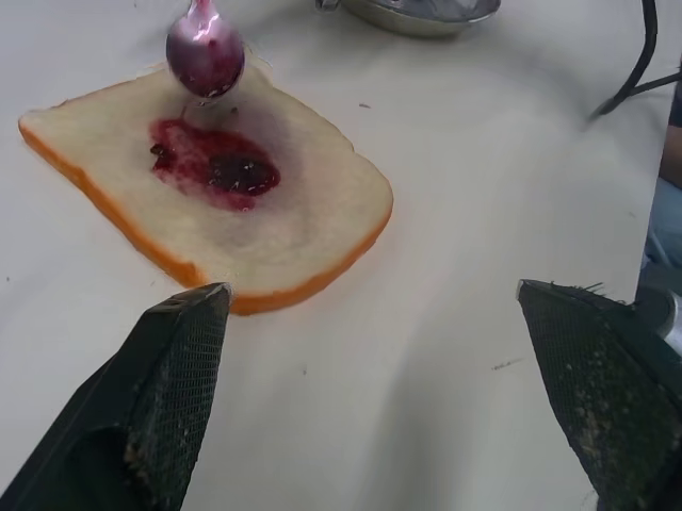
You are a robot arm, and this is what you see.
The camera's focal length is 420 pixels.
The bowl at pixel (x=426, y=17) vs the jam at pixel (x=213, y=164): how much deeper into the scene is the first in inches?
I'd say 3.8 inches.

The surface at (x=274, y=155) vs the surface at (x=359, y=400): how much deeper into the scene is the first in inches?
I'd say 1.6 inches.

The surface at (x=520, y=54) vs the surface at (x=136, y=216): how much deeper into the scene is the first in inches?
I'd say 6.1 inches.

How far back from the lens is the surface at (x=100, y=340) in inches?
About 5.3 inches.

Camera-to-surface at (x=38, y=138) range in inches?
6.5 inches, roughly.

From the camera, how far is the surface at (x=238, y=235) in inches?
Estimated at 6.0 inches.

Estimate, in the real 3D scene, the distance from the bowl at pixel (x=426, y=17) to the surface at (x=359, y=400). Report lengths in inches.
I get 9.6 inches.

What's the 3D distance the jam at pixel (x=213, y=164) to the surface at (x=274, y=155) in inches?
approx 1.0 inches

